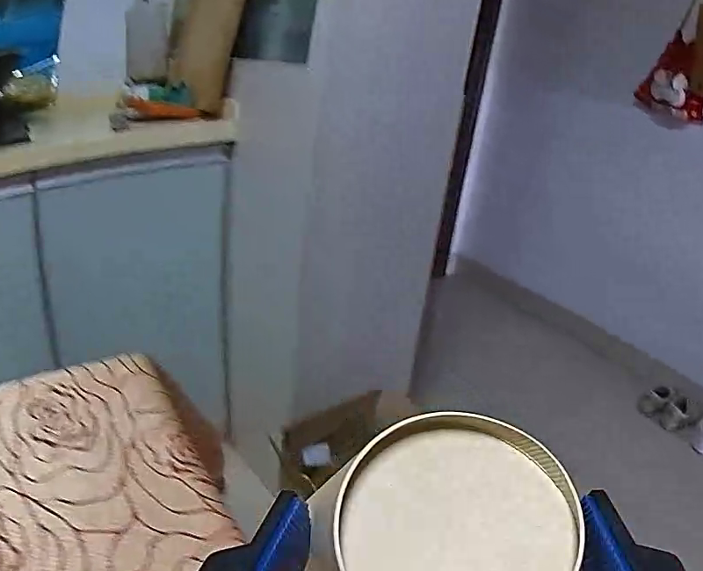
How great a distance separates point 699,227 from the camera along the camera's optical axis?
156.6 cm

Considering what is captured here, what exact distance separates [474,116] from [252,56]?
1.476 meters

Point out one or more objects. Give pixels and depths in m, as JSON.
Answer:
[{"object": "paper cup", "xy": [457, 545], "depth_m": 0.098}, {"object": "counter", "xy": [84, 133], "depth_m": 0.897}]

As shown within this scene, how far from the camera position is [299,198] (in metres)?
0.861

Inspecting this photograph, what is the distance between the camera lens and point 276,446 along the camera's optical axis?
1.044 m

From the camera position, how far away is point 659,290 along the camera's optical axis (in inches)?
68.07

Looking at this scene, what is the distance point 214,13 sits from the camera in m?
0.958

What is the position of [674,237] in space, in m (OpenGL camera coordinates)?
(1.108, 0.203, -1.648)

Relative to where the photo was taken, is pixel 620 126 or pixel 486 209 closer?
pixel 620 126

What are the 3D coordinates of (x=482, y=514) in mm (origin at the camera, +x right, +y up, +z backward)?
(26, -47, -102)

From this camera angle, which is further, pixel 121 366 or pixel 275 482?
pixel 275 482

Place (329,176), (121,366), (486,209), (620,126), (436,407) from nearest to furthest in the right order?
(121,366)
(329,176)
(436,407)
(620,126)
(486,209)

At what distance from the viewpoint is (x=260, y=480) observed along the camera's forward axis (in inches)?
47.63

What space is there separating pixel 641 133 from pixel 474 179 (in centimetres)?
82.0

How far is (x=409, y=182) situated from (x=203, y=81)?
449mm

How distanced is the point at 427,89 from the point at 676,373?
1476 mm

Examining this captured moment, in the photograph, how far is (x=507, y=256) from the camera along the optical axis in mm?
2286

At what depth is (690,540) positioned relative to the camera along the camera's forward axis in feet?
3.503
